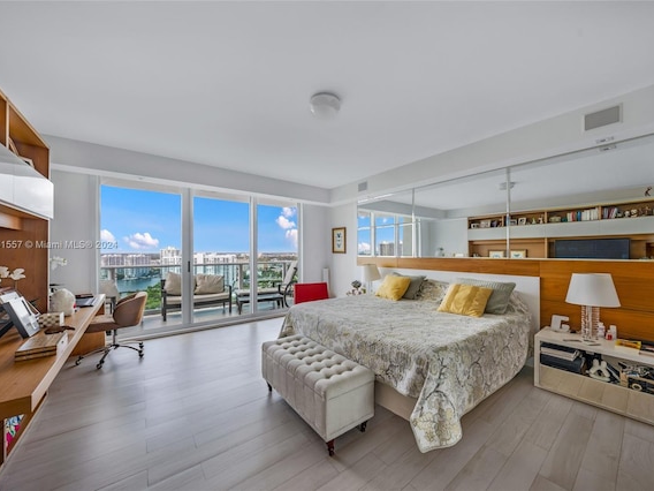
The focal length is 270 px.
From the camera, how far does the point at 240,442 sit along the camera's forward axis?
1.94m

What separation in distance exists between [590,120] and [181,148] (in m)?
4.53

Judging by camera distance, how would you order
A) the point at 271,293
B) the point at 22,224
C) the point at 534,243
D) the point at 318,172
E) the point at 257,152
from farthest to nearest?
the point at 271,293 → the point at 318,172 → the point at 257,152 → the point at 534,243 → the point at 22,224

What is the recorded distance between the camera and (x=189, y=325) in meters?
4.65

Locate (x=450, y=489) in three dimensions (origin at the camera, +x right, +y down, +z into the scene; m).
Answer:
(0.71, 1.39, 1.50)

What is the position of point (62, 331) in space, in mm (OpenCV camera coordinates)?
(-1899, 618, 2025)

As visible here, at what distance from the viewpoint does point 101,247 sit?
407 cm

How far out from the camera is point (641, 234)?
2.31 metres

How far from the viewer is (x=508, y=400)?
2.35m

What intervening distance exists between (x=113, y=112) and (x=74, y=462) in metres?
2.90

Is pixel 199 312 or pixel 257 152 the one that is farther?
pixel 199 312

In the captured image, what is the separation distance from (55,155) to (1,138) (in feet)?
6.00

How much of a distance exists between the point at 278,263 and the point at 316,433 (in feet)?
13.5

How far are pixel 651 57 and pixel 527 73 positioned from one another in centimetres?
77

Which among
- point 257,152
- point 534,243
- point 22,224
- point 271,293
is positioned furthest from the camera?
point 271,293

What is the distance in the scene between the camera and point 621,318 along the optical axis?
241 centimetres

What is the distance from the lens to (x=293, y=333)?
129 inches

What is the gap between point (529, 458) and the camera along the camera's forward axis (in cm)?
170

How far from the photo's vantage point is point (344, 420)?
6.12 feet

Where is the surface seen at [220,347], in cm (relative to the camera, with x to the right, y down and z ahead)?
(-148, 142, 382)

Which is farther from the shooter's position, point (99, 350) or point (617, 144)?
point (99, 350)

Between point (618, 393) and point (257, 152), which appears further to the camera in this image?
point (257, 152)

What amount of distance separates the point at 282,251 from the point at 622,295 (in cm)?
513
